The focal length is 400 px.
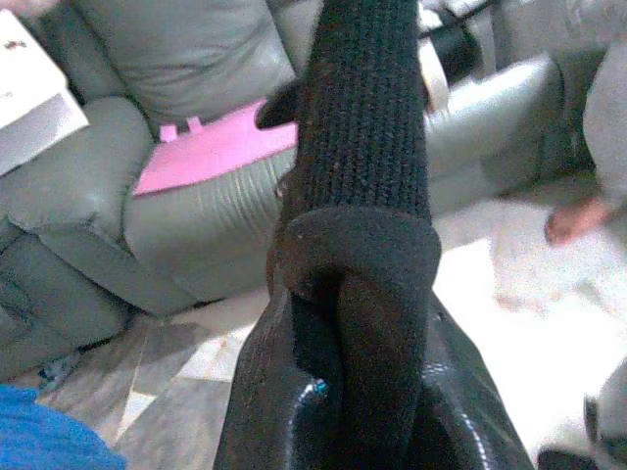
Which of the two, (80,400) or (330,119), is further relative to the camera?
(80,400)

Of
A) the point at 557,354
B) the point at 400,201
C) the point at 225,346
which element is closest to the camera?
the point at 400,201

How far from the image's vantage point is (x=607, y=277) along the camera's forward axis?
36.01 inches

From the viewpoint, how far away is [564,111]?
0.958 metres

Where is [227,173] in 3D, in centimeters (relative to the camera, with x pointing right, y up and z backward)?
(-20.5, 14.5, -92.5)

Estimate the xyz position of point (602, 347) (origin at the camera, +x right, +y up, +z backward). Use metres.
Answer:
(0.602, -0.232, -0.830)

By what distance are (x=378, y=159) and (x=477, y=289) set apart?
1.018 m

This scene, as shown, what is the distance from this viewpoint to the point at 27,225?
2.859 ft

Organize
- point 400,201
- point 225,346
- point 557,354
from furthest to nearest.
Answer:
1. point 225,346
2. point 557,354
3. point 400,201

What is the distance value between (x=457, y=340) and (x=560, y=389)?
3.033ft

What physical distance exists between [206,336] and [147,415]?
0.805 ft

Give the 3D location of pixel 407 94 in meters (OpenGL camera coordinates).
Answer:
(0.015, 0.023, -0.065)

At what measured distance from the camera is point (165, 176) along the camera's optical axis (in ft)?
3.195

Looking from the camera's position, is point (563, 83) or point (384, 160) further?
point (563, 83)

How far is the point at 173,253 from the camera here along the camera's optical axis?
94.3cm

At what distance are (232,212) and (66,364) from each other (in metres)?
0.774

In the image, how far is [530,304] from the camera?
92.9 cm

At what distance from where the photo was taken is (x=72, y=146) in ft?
3.286

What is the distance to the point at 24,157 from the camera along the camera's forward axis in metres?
1.011

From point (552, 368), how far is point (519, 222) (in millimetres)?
407

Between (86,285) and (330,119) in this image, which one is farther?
(86,285)

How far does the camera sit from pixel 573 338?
85.7cm
